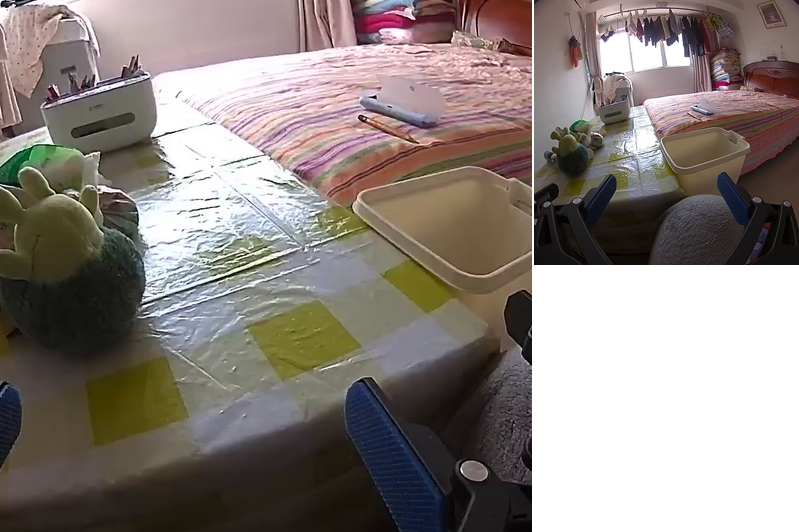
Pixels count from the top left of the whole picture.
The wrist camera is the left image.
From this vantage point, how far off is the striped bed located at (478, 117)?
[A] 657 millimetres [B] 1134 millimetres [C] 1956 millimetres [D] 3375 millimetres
A
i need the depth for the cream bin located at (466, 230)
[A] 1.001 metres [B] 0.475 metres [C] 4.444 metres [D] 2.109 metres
B
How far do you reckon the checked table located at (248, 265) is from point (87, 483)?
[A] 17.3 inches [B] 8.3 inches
B
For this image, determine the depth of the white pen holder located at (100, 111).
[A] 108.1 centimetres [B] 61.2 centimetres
B
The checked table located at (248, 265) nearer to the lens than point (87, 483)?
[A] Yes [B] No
B
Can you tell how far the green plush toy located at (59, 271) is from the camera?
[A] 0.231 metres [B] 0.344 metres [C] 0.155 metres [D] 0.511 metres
A
